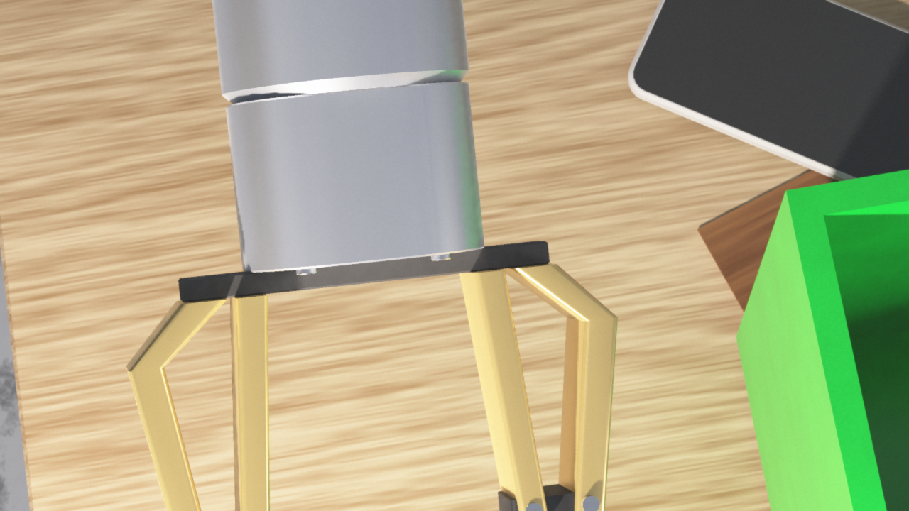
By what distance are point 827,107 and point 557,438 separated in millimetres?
179

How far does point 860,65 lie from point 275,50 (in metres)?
0.46

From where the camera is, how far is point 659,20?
0.98m

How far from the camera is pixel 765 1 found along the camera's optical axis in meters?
0.98

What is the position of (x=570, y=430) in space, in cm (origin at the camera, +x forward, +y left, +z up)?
(60.3, -3.0, -4.6)

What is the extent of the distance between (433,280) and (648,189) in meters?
0.10

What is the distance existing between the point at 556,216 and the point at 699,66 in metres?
0.09

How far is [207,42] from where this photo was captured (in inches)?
39.16

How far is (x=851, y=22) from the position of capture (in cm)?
97.3

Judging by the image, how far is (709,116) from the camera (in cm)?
96.5

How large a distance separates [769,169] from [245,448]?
1.450ft

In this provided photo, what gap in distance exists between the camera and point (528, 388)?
3.119 ft

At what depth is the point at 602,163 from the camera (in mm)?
973

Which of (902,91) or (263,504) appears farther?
(902,91)

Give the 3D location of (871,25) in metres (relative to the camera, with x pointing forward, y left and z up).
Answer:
(0.972, -0.176, 0.097)

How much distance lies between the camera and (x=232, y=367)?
596 millimetres

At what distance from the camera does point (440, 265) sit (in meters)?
0.59

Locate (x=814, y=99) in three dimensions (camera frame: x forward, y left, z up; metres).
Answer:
(0.965, -0.151, 0.066)

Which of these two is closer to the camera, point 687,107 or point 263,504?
point 263,504

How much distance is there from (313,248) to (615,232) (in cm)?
41.3

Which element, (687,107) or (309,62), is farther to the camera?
(687,107)
